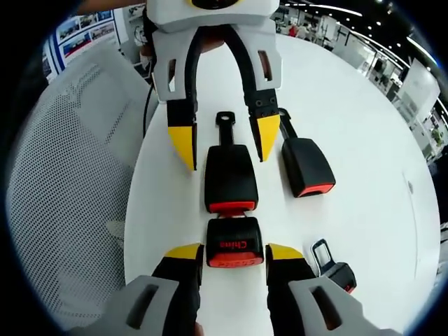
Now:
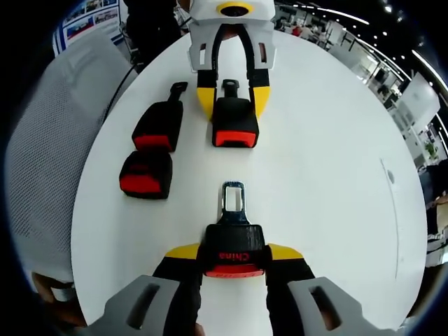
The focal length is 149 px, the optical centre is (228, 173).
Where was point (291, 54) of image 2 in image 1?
[309, 65]
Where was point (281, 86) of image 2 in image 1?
[321, 111]
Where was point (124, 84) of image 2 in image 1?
[148, 110]
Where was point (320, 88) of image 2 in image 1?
[347, 105]
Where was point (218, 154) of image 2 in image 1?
[294, 204]
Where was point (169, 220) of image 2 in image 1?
[260, 277]
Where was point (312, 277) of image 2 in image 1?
on the gripper
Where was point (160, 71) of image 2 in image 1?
hidden
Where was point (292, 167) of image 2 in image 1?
[348, 204]
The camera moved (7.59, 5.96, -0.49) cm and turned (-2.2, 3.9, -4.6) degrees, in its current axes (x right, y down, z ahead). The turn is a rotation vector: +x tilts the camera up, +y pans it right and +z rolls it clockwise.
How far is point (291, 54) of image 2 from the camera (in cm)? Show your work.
In image 1: (309, 65)
Lens distortion: too large to triangulate
Depth ≈ 42.2 cm
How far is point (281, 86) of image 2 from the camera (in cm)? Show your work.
In image 1: (321, 111)
Lens distortion: too large to triangulate
Depth ≈ 26.5 cm
